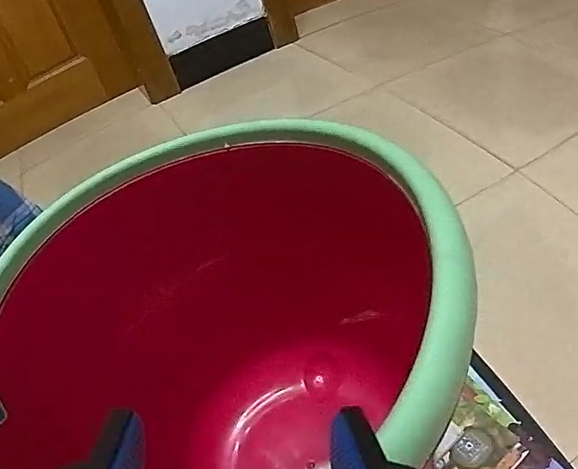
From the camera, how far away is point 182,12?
1.491 metres

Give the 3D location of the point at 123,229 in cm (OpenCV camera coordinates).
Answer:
(-10.1, -0.4, 31.4)

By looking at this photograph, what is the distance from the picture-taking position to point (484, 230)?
0.928m

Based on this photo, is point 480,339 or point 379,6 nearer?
point 480,339

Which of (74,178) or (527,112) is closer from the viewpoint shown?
(527,112)

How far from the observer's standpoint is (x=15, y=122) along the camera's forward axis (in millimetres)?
1603

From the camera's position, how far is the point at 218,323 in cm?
38.9

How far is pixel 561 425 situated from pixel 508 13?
1.453 metres

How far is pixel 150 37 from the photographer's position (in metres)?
1.477

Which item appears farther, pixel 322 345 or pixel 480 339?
pixel 480 339

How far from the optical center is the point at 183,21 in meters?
1.512

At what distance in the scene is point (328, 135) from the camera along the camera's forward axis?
0.844ft

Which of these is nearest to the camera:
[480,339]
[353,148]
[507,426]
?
[353,148]

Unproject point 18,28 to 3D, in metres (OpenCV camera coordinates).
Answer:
(-0.846, -0.690, 1.454)

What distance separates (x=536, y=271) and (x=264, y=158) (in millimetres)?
700

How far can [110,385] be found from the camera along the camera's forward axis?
13.18 inches

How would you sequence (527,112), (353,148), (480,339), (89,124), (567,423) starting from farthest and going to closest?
1. (89,124)
2. (527,112)
3. (480,339)
4. (567,423)
5. (353,148)

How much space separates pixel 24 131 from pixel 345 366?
161.1 cm

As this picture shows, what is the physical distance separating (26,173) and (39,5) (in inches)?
21.96

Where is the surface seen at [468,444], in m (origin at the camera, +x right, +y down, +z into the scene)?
(0.146, 0.162, 0.378)

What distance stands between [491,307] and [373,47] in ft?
3.362

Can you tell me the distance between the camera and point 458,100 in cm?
125.0

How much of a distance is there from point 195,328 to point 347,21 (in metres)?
1.612
